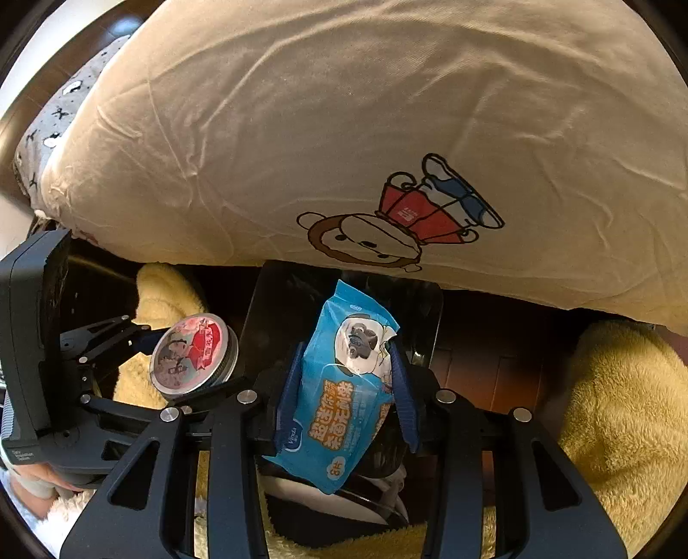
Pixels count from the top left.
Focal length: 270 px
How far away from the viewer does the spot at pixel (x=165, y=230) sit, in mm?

That's 196 mm.

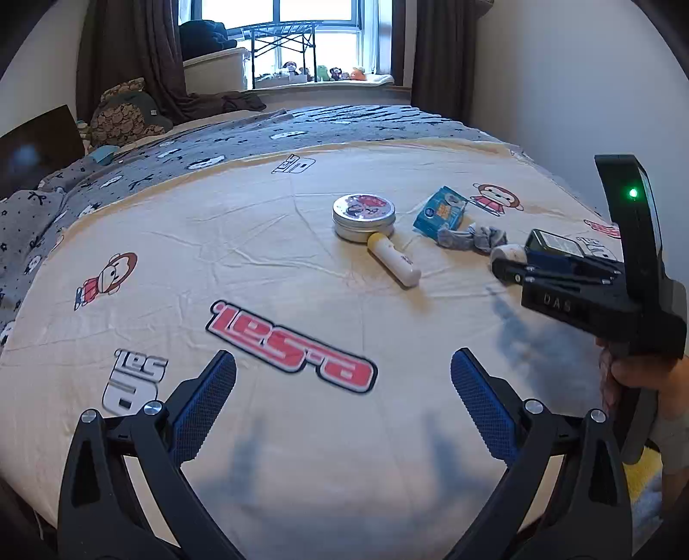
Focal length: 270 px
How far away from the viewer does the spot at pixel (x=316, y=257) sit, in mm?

That's 260 mm.

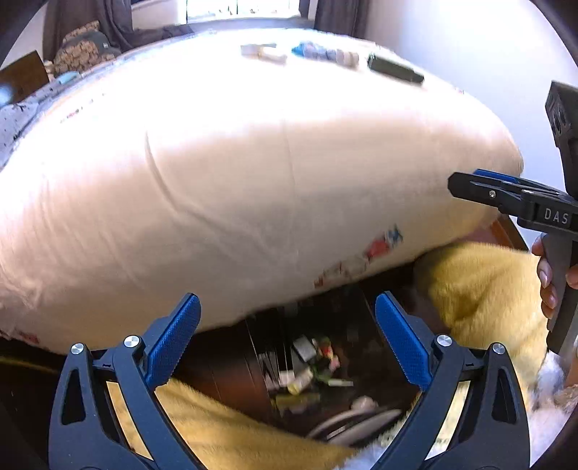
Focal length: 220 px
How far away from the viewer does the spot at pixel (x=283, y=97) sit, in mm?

That's 164 mm.

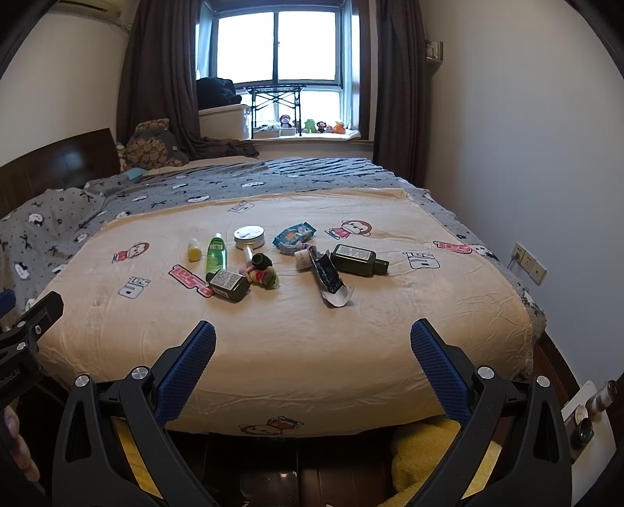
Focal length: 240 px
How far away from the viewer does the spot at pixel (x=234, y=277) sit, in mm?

That's 379 mm.

